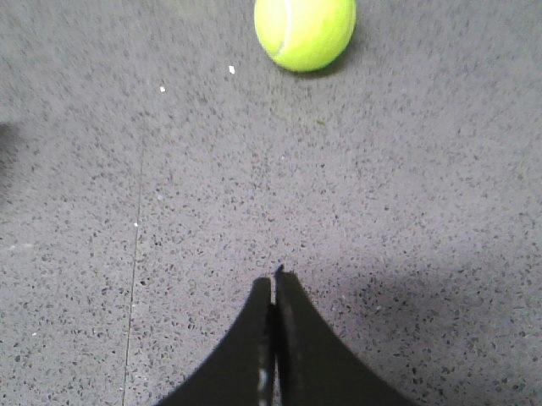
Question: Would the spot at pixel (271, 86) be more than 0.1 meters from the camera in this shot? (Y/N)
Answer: Y

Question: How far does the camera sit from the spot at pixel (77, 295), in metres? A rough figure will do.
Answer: Roughly 0.24 meters

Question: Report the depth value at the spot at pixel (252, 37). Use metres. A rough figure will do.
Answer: Roughly 0.32 meters

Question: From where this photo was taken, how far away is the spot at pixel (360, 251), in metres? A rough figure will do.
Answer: Roughly 0.24 meters

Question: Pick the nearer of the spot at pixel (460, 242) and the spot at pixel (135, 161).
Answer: The spot at pixel (460, 242)

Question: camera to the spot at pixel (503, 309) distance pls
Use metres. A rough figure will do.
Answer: Roughly 0.22 meters

